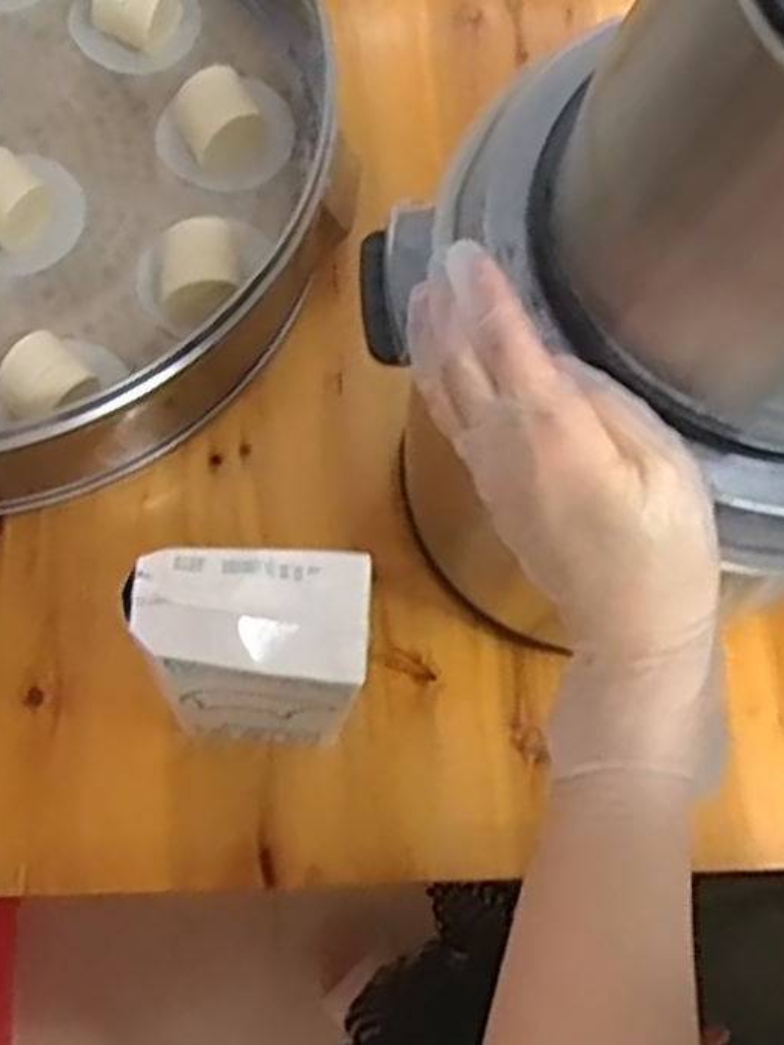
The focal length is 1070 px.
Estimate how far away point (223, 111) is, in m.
0.717
